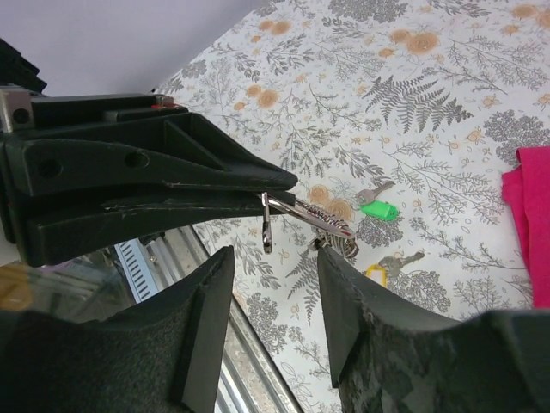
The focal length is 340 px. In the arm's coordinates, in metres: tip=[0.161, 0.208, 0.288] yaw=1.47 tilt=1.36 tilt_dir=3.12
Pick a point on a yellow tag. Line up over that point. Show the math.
Yellow tag: pixel (375, 271)
Spot straight below the gripper: (366, 330)
Offset right in the picture ≈ 0.017 m
Offset up in the picture ≈ 0.068 m
Picture right, in the arm's axes = (cos(yaw), sin(yaw)) = (cos(1.47), sin(1.47)) = (0.101, 0.995)
Picture up, in the arm's axes = (-sin(yaw), cos(yaw)) = (-0.995, 0.101)
Move = offset right * picture right + offset up * picture up = 0.017 * (0.101, 0.995) + 0.068 * (-0.995, 0.101) = (-0.066, 0.024) m
New position = tip + move = (0.161, 0.208) + (-0.066, 0.024) = (0.095, 0.232) m
Distance to move = sqrt((-0.066)^2 + 0.024^2) = 0.070 m
Lined up to begin with (within 0.02 m)? 0.070 >= 0.02, so no
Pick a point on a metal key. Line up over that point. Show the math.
Metal key: pixel (365, 197)
Spot straight below the gripper: (366, 330)
Offset right in the picture ≈ 0.018 m
Offset up in the picture ≈ 0.168 m
Picture right, in the arm's axes = (cos(yaw), sin(yaw)) = (cos(1.47), sin(1.47)) = (0.101, 0.995)
Picture up, in the arm's axes = (-sin(yaw), cos(yaw)) = (-0.995, 0.101)
Move = offset right * picture right + offset up * picture up = 0.018 * (0.101, 0.995) + 0.168 * (-0.995, 0.101) = (-0.165, 0.035) m
New position = tip + move = (0.161, 0.208) + (-0.165, 0.035) = (-0.004, 0.243) m
Distance to move = sqrt((-0.165)^2 + 0.035^2) = 0.169 m
Lined up to begin with (within 0.02 m)? 0.169 >= 0.02, so no
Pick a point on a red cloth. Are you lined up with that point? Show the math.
Red cloth: pixel (526, 185)
Spot straight below the gripper: (366, 330)
Offset right in the picture ≈ 0.192 m
Offset up in the picture ≈ 0.139 m
Picture right, in the arm's axes = (cos(yaw), sin(yaw)) = (cos(1.47), sin(1.47)) = (0.101, 0.995)
Picture up, in the arm's axes = (-sin(yaw), cos(yaw)) = (-0.995, 0.101)
Move = offset right * picture right + offset up * picture up = 0.192 * (0.101, 0.995) + 0.139 * (-0.995, 0.101) = (-0.119, 0.205) m
New position = tip + move = (0.161, 0.208) + (-0.119, 0.205) = (0.042, 0.413) m
Distance to move = sqrt((-0.119)^2 + 0.205^2) = 0.237 m
Lined up (within 0.02 m)? 0.237 >= 0.02, so no
